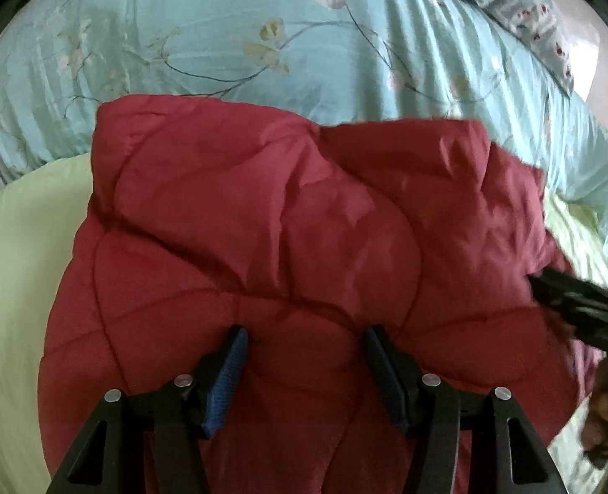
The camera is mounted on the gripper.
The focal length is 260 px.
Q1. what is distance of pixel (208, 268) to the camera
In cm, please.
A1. 12.2 centimeters.

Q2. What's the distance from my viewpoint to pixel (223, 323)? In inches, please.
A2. 4.4 inches.

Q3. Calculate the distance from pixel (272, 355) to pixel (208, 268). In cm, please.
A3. 5.1 centimeters.

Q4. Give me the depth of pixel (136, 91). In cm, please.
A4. 25.9 centimeters.

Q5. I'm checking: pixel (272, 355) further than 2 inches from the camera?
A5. Yes.

